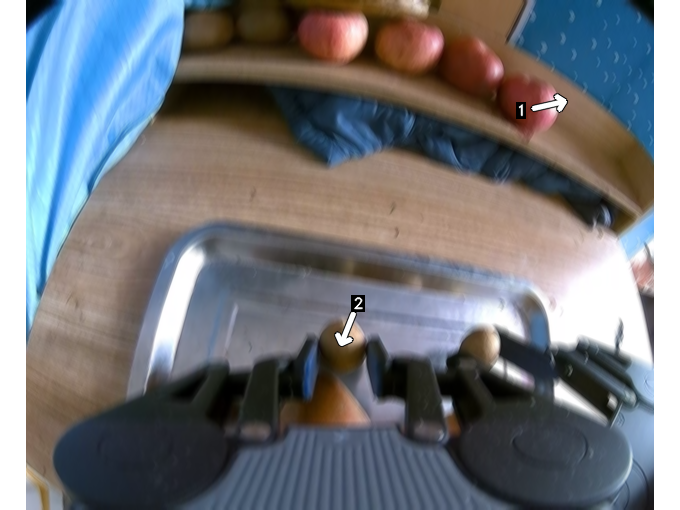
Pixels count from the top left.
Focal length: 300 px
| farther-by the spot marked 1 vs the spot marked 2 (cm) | 13.2 |
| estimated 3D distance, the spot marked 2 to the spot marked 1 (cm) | 41.7 |
